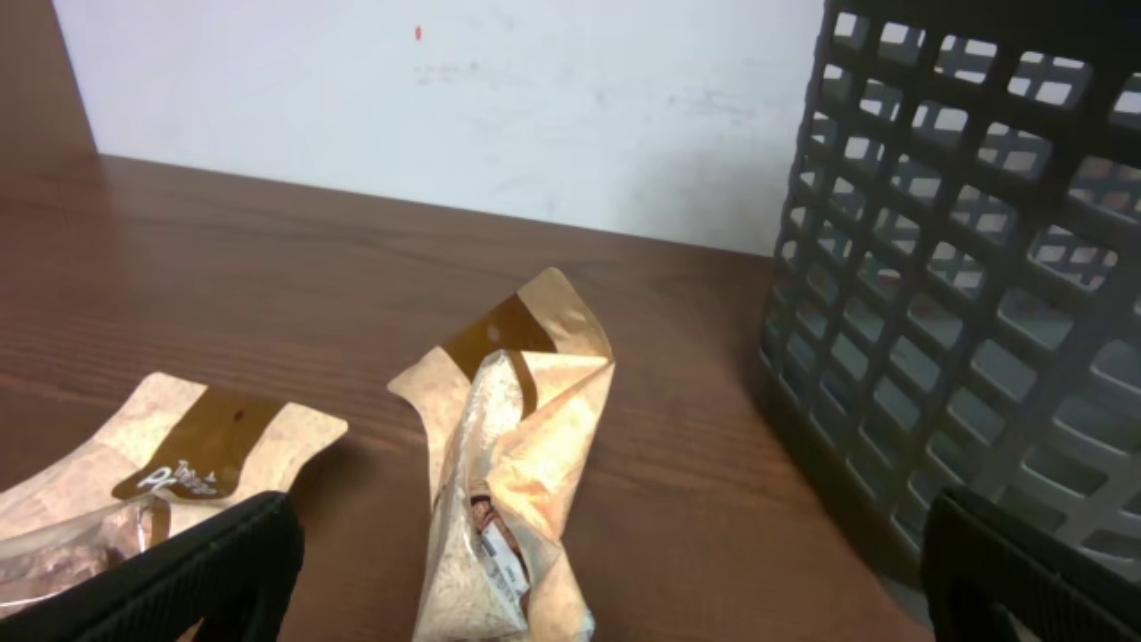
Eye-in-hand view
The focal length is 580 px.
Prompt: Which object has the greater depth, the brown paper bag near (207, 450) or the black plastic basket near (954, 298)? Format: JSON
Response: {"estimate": "brown paper bag"}

